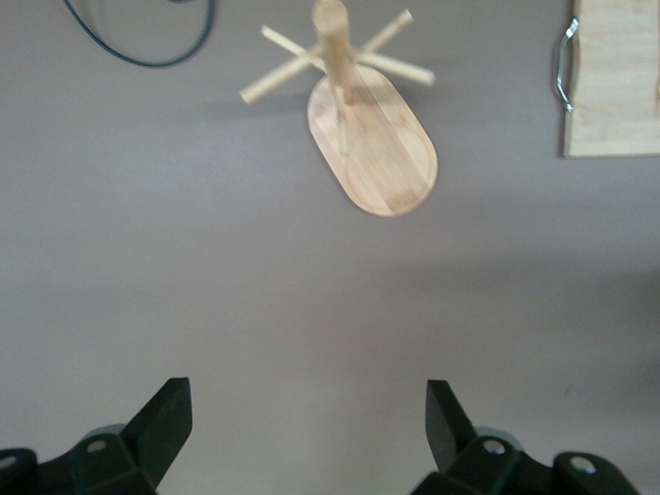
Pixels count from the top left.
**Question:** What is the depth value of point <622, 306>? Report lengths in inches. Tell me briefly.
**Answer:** The depth is 23.5 in.

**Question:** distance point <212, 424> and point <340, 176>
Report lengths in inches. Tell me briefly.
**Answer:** Somewhere around 17.9 in.

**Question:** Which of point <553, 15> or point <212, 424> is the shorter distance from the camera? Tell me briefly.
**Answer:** The nearer one is point <553, 15>.

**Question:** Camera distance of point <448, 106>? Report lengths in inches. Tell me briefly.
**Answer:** The depth is 22.0 in.

